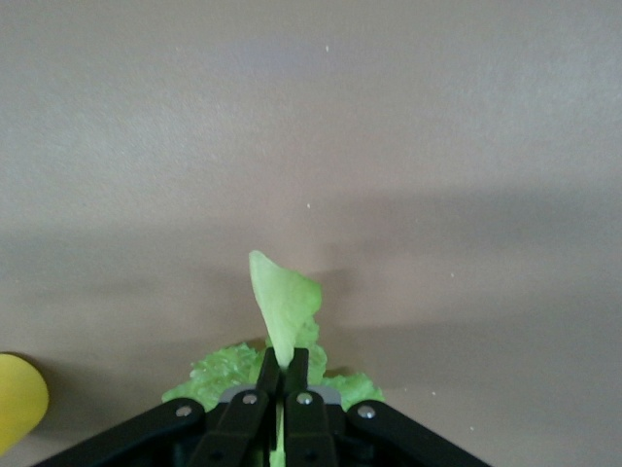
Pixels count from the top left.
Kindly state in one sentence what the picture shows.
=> The picture shows a black gripper at a green, lettuce-like leaf over a plain greyish-beige surface, with part of a yellow object at the left edge.
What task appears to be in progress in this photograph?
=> A gripper appears to be handling a piece of leafy greenery.
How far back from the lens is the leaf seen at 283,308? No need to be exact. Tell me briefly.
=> 168mm, roughly.
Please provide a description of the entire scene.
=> A black gripper with visible screws extends from the bottom of the view, with a ruffled green leaf at its fingertips. The surroundings consist of a plain greyish-beige surface with soft shadows and a few small pale specks. Part of a smooth, rounded yellow object is visible at the lower left edge.
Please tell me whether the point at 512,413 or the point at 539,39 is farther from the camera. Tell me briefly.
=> The point at 512,413.
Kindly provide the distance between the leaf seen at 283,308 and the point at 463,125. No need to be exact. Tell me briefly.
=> approx 118mm
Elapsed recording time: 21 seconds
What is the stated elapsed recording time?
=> 21 seconds
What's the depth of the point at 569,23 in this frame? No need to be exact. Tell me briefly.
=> Somewhere near 166mm.
